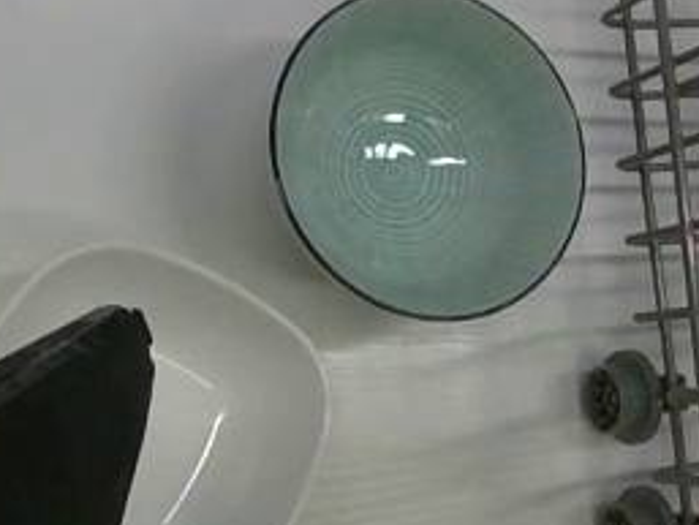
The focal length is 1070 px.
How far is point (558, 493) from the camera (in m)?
0.409
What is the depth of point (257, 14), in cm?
38.9
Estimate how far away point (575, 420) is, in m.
0.419
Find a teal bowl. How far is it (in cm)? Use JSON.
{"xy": [425, 129], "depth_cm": 38.9}
